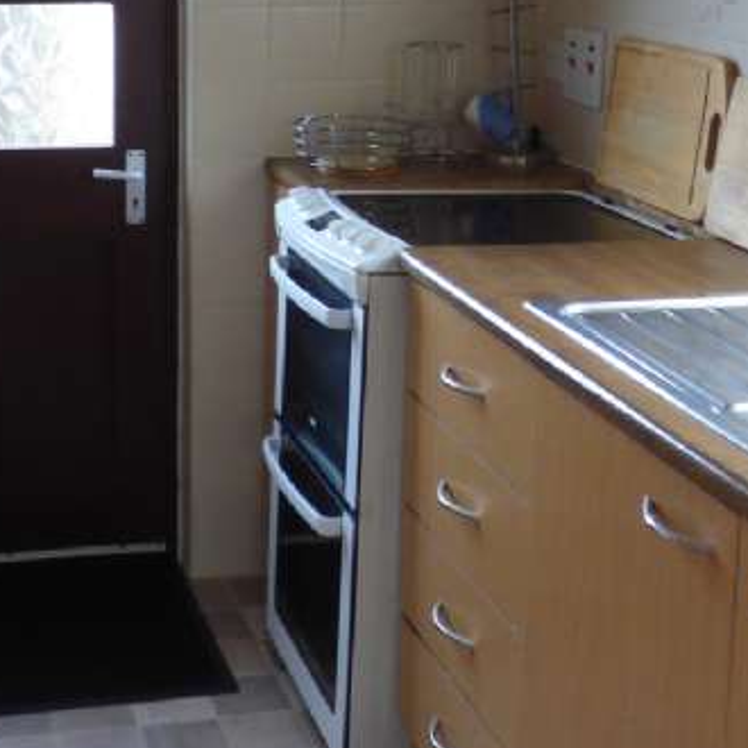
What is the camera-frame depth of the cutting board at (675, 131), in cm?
281.8
